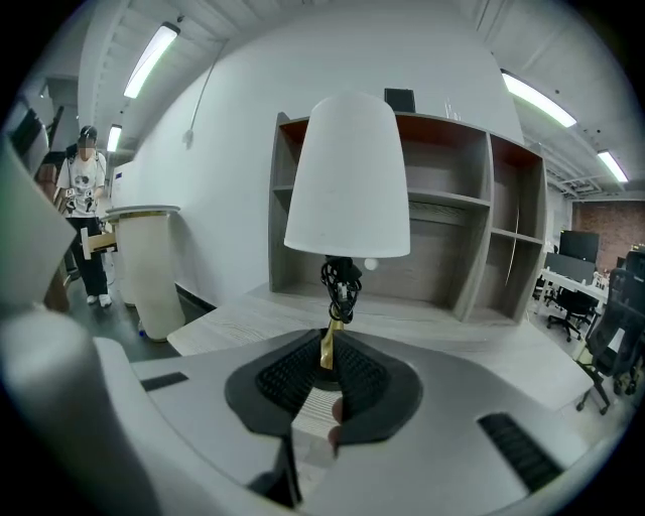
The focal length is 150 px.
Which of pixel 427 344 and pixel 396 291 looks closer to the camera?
pixel 427 344

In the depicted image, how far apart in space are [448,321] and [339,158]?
1.637 feet

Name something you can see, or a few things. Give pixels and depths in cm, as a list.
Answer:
- lamp (347, 177): 12.1 cm

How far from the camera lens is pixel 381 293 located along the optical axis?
526 millimetres

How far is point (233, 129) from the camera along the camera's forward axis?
23.20 inches

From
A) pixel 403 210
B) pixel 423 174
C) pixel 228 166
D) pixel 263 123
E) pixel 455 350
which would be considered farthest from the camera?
pixel 228 166

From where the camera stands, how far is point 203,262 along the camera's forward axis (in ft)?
2.732

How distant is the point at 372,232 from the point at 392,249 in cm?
2.5

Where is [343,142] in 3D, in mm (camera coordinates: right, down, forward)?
(17, -107, 123)

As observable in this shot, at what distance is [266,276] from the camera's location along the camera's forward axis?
680mm

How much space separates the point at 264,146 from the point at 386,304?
79.4cm

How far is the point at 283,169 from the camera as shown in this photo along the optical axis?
455mm

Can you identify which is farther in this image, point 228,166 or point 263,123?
point 228,166

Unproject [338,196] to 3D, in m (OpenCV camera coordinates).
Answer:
(0.011, -0.051, 0.123)

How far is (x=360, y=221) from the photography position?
12.1 cm

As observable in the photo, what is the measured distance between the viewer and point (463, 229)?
394mm

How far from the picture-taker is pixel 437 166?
1.281 feet

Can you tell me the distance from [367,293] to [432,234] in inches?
11.92
